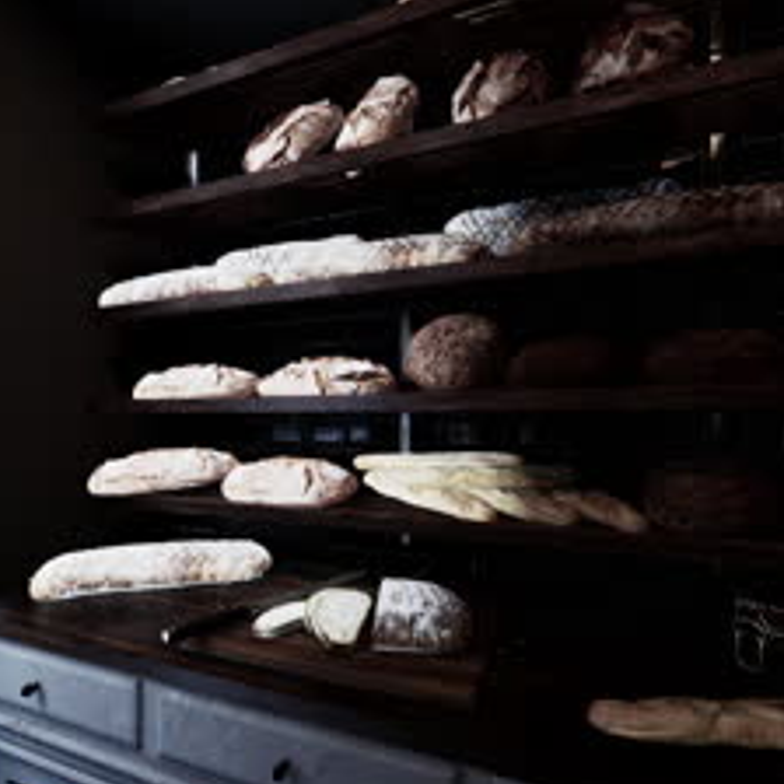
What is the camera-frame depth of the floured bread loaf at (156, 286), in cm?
164.9
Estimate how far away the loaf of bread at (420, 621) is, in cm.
116.9
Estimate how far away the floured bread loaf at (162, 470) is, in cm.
164.8
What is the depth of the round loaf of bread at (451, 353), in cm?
134.6
